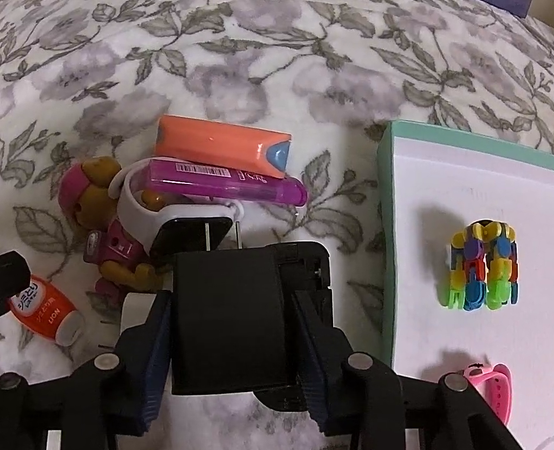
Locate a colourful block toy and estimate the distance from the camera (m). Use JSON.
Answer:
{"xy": [482, 267], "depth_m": 0.138}

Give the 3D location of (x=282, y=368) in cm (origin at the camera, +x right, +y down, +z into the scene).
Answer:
(0.3, 4.6, 10.0)

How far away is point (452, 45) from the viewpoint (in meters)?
0.249

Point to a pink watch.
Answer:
[492, 386]

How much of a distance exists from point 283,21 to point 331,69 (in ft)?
0.223

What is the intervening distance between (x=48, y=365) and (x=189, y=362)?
0.107m

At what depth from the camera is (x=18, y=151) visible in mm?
183

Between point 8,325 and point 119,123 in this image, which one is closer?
point 8,325

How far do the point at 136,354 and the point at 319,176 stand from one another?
0.460ft

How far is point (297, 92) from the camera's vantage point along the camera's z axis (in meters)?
0.209

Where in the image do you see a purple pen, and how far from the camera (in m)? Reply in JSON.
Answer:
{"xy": [224, 180], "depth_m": 0.152}

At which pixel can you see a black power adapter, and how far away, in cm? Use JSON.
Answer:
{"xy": [230, 324], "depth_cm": 10.3}

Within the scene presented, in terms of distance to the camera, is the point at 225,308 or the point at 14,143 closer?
the point at 225,308

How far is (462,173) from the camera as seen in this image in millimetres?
192

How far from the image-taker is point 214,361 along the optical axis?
0.097 meters

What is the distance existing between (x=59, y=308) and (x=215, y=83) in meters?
0.172

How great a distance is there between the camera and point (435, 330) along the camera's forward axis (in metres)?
0.156

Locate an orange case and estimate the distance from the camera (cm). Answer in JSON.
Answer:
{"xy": [220, 143], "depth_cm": 15.5}

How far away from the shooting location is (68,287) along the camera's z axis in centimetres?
15.4

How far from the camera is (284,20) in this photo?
23.6 centimetres

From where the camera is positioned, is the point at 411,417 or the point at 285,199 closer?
the point at 411,417

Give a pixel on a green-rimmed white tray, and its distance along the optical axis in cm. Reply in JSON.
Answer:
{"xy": [393, 255], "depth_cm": 14.1}

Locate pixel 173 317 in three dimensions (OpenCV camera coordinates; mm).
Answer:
(-33, 31, 102)
